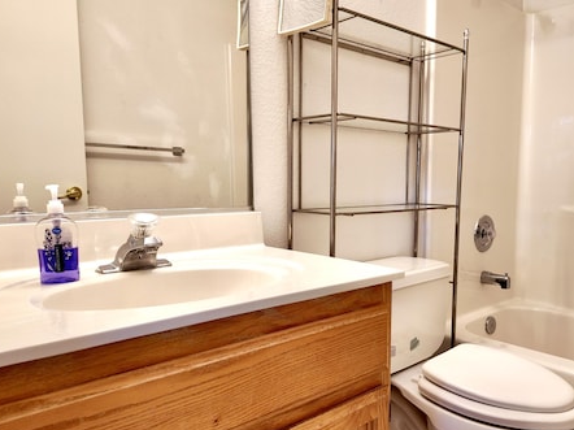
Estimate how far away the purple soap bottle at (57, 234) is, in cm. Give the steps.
Edge pixels: (52, 184), (60, 283)
True size ≈ 18.0 cm
Apparent size = √((60 - 52)² + (283 - 184)²) = 99 px
Focal length ≈ 460 px
Distance = focal length × true size / apparent size = 460 × 18.0 / 99 = 83.6 cm
